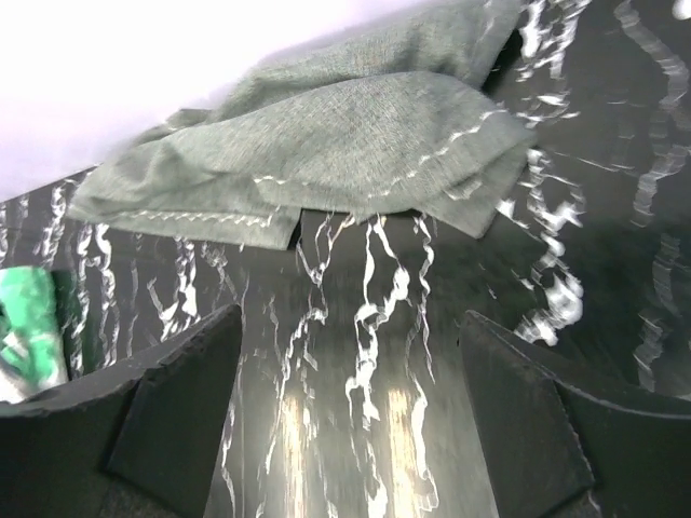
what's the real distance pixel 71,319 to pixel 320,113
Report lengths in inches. 17.0 in
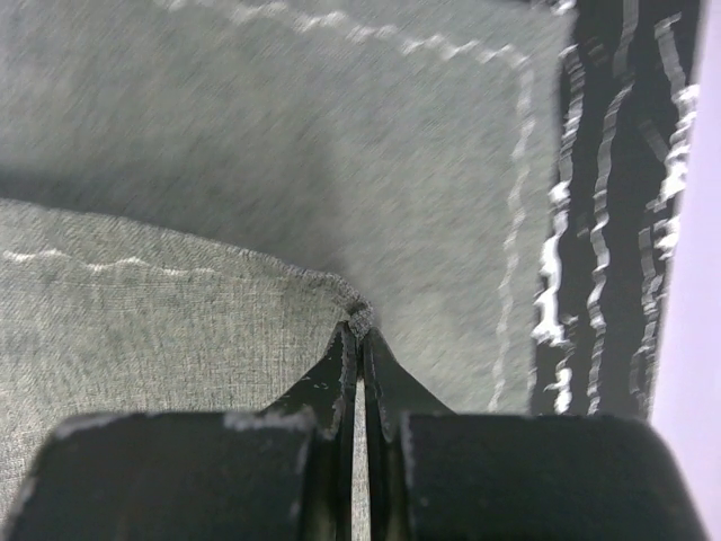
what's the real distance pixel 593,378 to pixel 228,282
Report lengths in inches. 8.9 in
